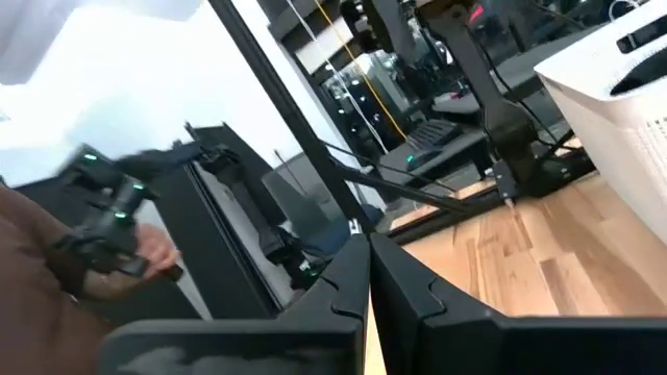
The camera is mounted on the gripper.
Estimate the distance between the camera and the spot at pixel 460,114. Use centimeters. 119.4 cm.
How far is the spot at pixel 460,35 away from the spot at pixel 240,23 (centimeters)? 42.0 cm.
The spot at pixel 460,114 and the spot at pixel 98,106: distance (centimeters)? 303.2 cm.
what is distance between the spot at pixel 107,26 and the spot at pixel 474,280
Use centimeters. 356.7 cm.
